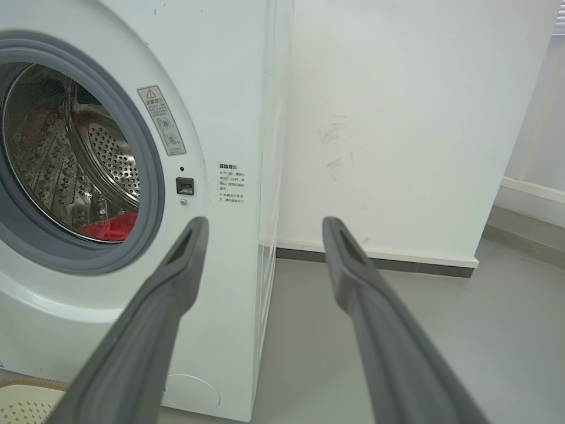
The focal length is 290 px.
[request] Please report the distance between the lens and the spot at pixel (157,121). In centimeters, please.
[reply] 33.1
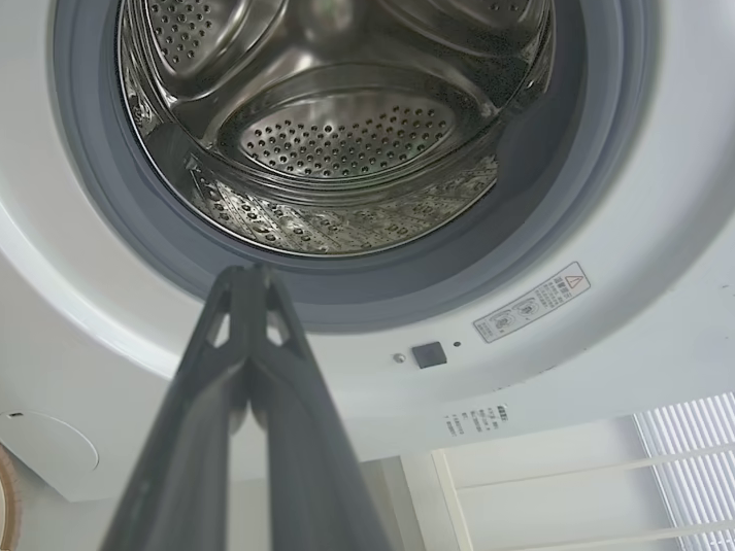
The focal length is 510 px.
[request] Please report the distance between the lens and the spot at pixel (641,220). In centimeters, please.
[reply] 35.4
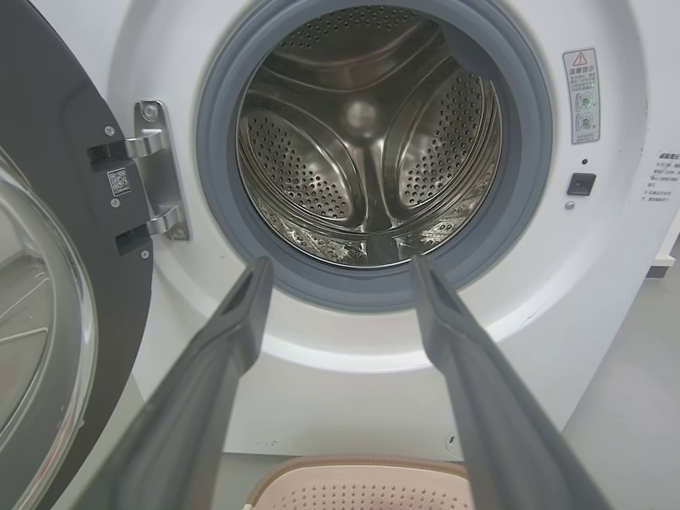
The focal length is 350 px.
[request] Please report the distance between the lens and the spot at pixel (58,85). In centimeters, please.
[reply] 23.3
